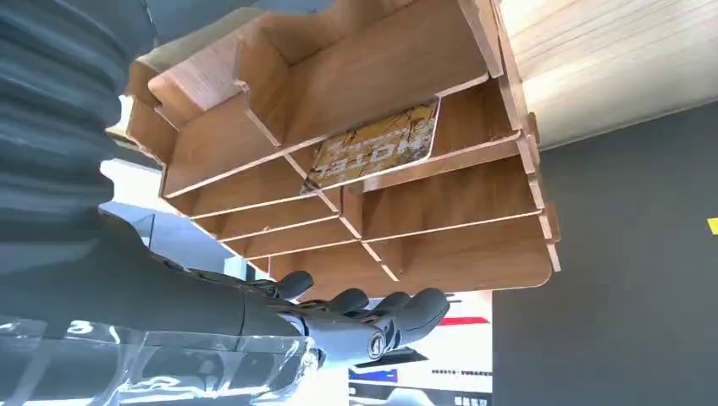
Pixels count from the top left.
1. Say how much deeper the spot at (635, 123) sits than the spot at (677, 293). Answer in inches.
3.2 inches
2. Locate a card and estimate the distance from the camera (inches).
(373, 146), 5.4 inches
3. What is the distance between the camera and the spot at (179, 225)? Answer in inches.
117.2 inches
